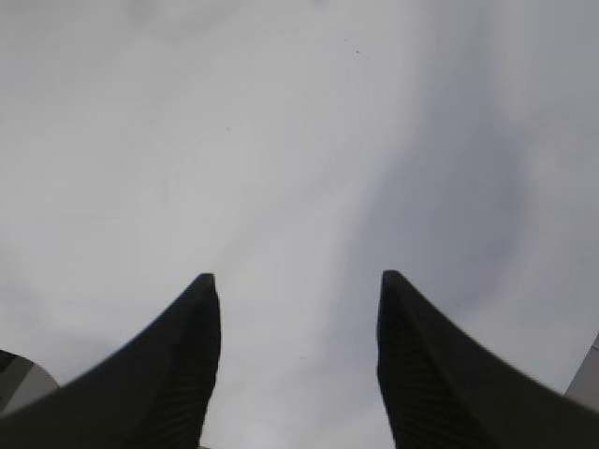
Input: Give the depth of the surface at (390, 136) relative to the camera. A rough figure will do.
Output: 35 cm, roughly.
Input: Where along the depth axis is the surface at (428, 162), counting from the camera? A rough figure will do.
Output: The surface at (428, 162) sits about 36 cm away.
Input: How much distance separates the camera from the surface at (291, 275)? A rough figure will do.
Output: 35 cm from the camera.
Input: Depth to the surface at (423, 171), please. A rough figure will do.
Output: Roughly 36 cm from the viewpoint.
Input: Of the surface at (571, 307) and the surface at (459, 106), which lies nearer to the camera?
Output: The surface at (459, 106) is nearer the lens.
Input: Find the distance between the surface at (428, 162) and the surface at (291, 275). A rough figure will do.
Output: approx 14 cm
